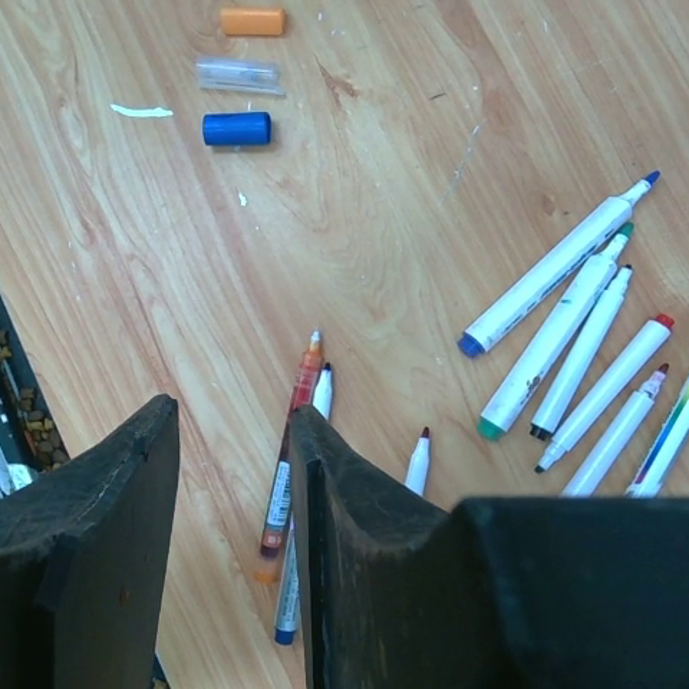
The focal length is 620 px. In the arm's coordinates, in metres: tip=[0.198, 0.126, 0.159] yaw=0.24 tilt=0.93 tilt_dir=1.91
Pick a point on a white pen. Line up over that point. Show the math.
White pen: pixel (586, 345)
Spot straight below the gripper: (289, 392)
Gap right in the image ≈ 0.130 m
Gap up in the image ≈ 0.021 m
Image right, in the arm's axes = (cos(yaw), sin(yaw)) = (cos(0.24), sin(0.24)) = (0.971, 0.238)
Image up, in the arm's axes = (-sin(yaw), cos(yaw)) = (-0.238, 0.971)
Move = gap right · image right + gap up · image up = 0.130 · (0.971, 0.238) + 0.021 · (-0.238, 0.971) = (0.121, 0.051) m
New position = tip + move = (0.198, 0.126) + (0.121, 0.051) = (0.319, 0.177) m
Distance to move = √(0.121² + 0.051²) = 0.131 m
Lined up before moving (within 0.02 m)? 0.131 ≥ 0.02, so no
